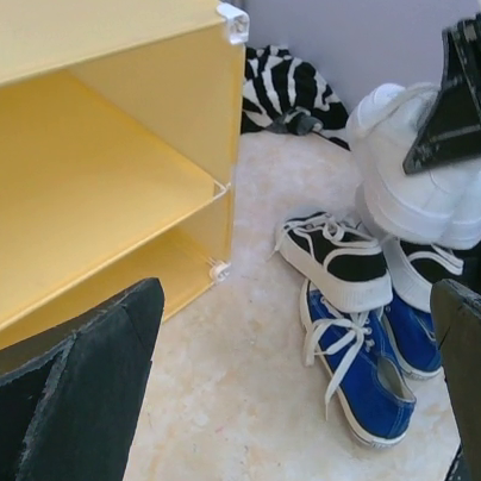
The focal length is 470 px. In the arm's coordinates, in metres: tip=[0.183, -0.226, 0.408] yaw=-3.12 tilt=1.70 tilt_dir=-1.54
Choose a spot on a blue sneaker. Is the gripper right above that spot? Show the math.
Blue sneaker: pixel (350, 343)
Spot straight below the gripper: below the image
Gap right in the image ≈ 0.102 m
Gap up in the image ≈ 0.215 m
Image right, in the arm's axes = (cos(yaw), sin(yaw)) = (cos(-3.12), sin(-3.12)) = (-1.000, -0.022)
Image up, in the arm's axes = (-sin(yaw), cos(yaw)) = (0.022, -1.000)
Move = gap right · image right + gap up · image up = 0.102 · (-1.000, -0.022) + 0.215 · (0.022, -1.000) = (-0.097, -0.217) m
Target = tip + move = (0.183, -0.226) + (-0.097, -0.217) = (0.086, -0.443) m
Distance to move = √((-0.097)² + (-0.217)²) = 0.238 m
Lined up (within 0.02 m)? 0.238 ≥ 0.02, so no
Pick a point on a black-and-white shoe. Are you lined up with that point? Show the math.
Black-and-white shoe: pixel (333, 254)
Spot straight below the gripper: below the image
Gap right in the image ≈ 0.073 m
Gap up in the image ≈ 0.286 m
Image right, in the arm's axes = (cos(yaw), sin(yaw)) = (cos(-3.12), sin(-3.12)) = (-1.000, -0.022)
Image up, in the arm's axes = (-sin(yaw), cos(yaw)) = (0.022, -1.000)
Move = gap right · image right + gap up · image up = 0.073 · (-1.000, -0.022) + 0.286 · (0.022, -1.000) = (-0.067, -0.288) m
Target = tip + move = (0.183, -0.226) + (-0.067, -0.288) = (0.116, -0.514) m
Distance to move = √((-0.067)² + (-0.288)²) = 0.296 m
Lined up (within 0.02 m)? 0.296 ≥ 0.02, so no
